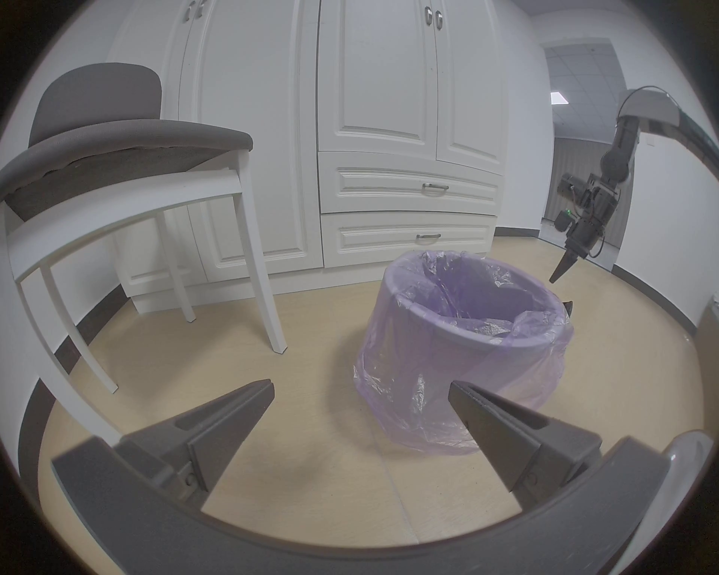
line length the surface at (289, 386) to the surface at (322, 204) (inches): 19.4
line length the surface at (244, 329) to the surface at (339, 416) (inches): 14.3
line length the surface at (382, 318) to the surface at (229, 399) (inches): 6.4
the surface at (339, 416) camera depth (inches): 11.9
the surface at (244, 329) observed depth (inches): 19.5
